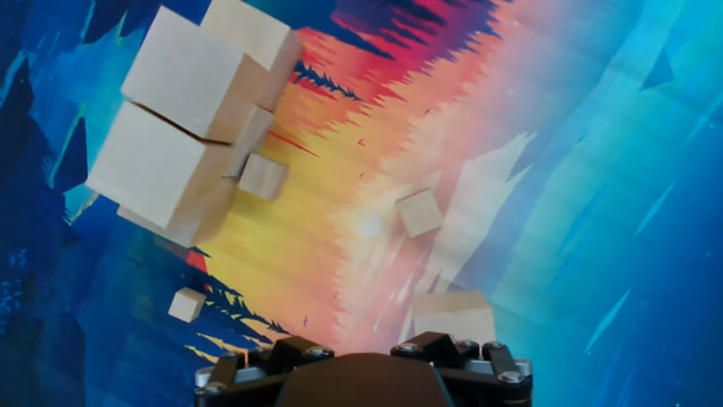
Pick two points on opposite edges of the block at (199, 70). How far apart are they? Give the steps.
Actual size ≈ 5.2 cm
Edge pixels: (172, 121), (218, 37)
Apparent size = √((218 - 172)² + (121 - 37)²) = 96 px
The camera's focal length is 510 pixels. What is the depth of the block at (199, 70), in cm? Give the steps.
Distance from the camera = focal length × actual size / apparent size = 510 × 5.2 / 96 = 27.6 cm
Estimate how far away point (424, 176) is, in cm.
36.1
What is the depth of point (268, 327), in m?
0.386
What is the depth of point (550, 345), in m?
0.363
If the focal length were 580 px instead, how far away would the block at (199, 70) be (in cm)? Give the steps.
Distance from the camera = focal length × actual size / apparent size = 580 × 5.2 / 96 = 31.4 cm
